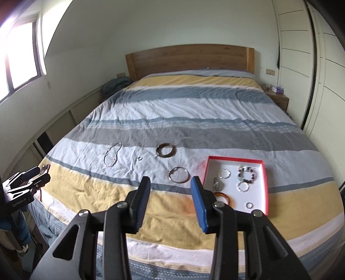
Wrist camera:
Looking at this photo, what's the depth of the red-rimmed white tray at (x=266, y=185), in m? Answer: 0.317 m
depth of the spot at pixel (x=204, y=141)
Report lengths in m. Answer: 0.565 m
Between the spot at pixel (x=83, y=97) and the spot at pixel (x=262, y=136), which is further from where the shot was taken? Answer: the spot at pixel (x=83, y=97)
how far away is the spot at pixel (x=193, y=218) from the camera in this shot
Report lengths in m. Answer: 0.319 m
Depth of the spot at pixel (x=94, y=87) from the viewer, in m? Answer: 1.659 m
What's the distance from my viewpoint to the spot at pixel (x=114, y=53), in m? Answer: 1.617 m
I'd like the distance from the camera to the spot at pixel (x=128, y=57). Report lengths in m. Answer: 1.607 m
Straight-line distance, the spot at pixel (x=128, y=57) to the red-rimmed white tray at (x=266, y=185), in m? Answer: 2.156 m
